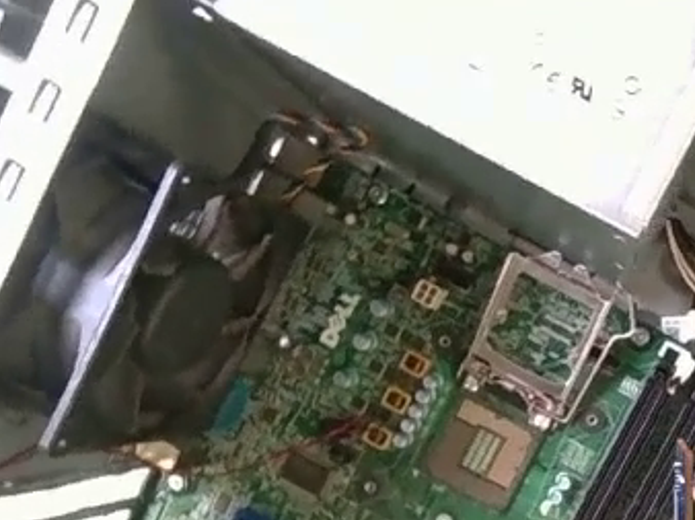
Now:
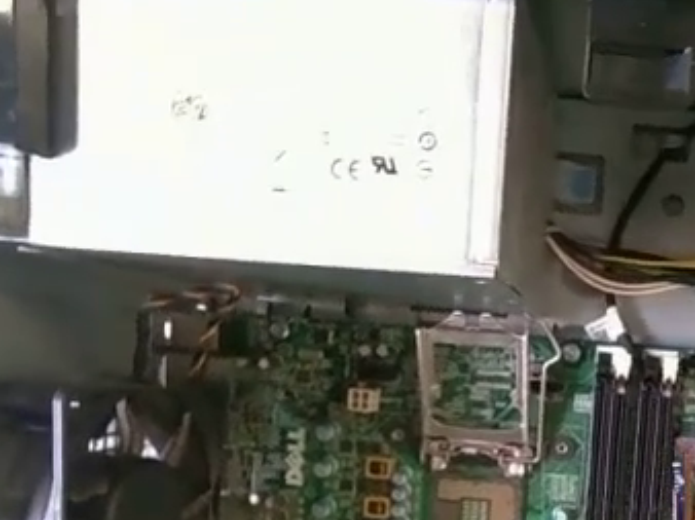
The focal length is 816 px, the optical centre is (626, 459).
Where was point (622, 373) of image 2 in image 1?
[680, 375]
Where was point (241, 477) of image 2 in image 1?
[279, 316]
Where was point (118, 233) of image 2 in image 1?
[301, 37]
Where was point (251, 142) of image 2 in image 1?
[466, 11]
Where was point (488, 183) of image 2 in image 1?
[669, 149]
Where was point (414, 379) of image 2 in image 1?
[483, 296]
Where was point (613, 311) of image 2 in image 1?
out of view
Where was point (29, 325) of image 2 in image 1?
[169, 86]
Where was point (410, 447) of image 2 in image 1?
[451, 357]
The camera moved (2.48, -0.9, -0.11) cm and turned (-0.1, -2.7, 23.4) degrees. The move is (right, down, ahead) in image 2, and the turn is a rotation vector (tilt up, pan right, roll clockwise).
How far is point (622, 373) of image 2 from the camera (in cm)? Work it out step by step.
In image 1: (680, 375)
Lens distortion: small
With the camera's turn undone = (680, 375) rotated by (0.1, 2.7, -23.4) degrees = (679, 351)
Shift in x = 679 − 622 = 57 px
Pixels from centre = 679 − 626 = 53 px
Depth = (focal length × move right − pixels from centre × move ahead) / shift = (816 × 2.48 − 53 × (-0.11)) / 57 = (2023.68 − (-5.83)) / 57 = 2029.51 / 57 = 35.6 cm
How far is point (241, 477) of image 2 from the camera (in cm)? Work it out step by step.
In image 1: (279, 316)
Lens distortion: small
With the camera's turn undone = (279, 316) rotated by (0.1, 2.7, -23.4) degrees = (295, 456)
Shift in x = 295 − 241 = 54 px
Pixels from centre = 295 − 626 = -331 px
Depth = (focal length × move right − pixels from centre × move ahead) / shift = (816 × 2.48 − (-331) × (-0.11)) / 54 = (2023.68 − 36.41) / 54 = 1987.27 / 54 = 36.8 cm
